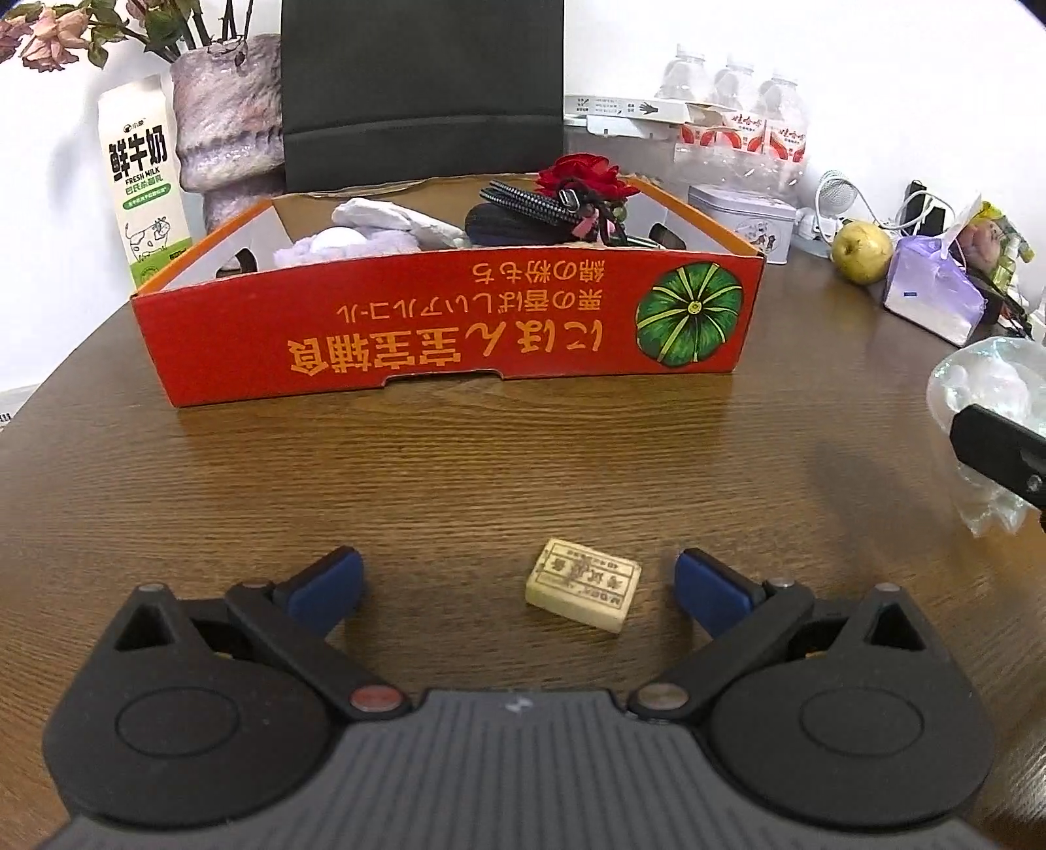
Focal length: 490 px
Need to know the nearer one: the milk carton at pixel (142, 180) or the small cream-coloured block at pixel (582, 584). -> I'd say the small cream-coloured block.
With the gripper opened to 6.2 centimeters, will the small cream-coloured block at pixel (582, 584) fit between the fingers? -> Yes.
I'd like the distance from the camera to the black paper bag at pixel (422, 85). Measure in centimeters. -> About 33.4 centimeters from the camera.
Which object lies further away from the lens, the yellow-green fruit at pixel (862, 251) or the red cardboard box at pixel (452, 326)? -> The yellow-green fruit lies farther out.
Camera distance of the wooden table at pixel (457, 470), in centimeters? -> The camera is 19.6 centimeters from the wooden table at pixel (457, 470).
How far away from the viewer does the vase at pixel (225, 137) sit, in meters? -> The camera is 0.320 meters from the vase at pixel (225, 137).
